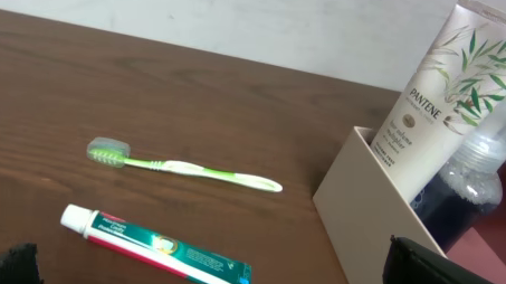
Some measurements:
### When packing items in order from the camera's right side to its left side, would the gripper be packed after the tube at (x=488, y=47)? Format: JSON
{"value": "yes"}

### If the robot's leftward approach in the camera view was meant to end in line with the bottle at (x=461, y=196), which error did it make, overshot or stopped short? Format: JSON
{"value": "overshot"}

